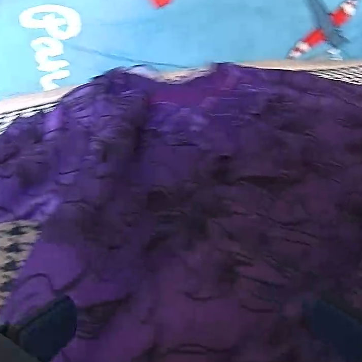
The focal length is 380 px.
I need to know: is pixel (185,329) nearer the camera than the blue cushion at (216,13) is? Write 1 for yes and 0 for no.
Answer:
1
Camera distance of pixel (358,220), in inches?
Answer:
It's 11 in away.
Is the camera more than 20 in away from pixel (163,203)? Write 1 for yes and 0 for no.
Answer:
0
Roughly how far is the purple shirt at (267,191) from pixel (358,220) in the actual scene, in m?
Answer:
Around 0.08 m.
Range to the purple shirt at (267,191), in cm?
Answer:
31 cm, roughly.
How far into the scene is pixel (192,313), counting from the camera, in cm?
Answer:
21 cm or so.
